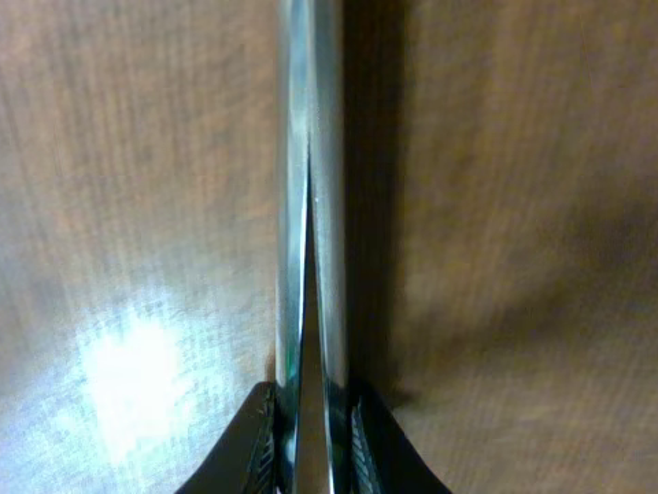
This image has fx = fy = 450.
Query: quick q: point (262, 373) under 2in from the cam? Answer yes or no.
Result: no
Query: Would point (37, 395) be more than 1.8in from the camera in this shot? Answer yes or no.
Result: yes
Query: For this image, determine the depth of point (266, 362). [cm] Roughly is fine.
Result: about 9cm
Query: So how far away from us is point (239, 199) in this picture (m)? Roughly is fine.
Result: about 0.08m
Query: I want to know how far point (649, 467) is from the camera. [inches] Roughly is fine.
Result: about 4in
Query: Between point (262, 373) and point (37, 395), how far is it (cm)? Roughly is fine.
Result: about 6cm
